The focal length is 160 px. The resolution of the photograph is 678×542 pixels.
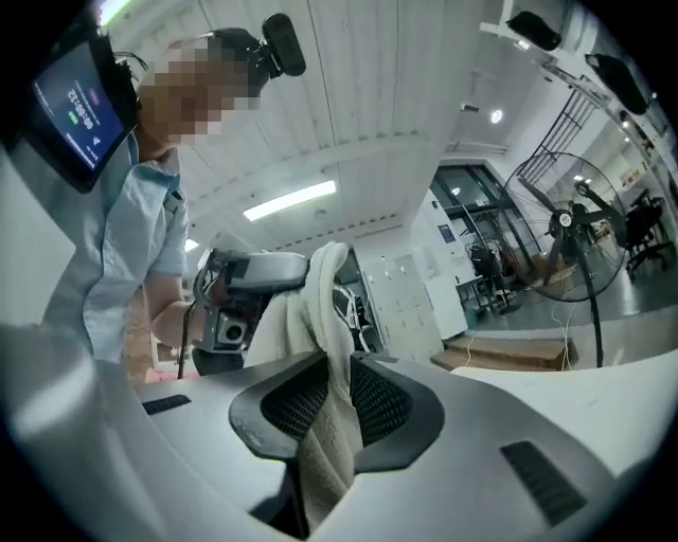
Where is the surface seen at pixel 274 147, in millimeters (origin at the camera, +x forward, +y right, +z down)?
(1415, -719, -1392)

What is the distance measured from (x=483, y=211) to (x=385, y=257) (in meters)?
3.684

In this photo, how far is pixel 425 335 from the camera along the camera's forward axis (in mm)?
2285

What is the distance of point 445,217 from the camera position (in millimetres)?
3276

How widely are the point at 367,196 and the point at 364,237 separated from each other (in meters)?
0.964

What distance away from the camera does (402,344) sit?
2.297m

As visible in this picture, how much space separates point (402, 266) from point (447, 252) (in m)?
1.318

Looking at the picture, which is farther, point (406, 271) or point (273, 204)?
point (406, 271)

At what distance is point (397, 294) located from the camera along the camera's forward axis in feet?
8.240

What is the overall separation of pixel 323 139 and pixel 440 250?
2.958m

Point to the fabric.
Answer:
(323, 286)

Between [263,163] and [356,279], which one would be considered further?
[356,279]

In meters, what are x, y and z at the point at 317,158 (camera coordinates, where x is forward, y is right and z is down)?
(1.609, -0.268, -1.347)

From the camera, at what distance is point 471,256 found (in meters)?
2.942

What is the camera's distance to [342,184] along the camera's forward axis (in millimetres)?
2214

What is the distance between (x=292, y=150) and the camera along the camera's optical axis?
4.999 ft

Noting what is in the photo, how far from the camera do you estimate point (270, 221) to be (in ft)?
8.340
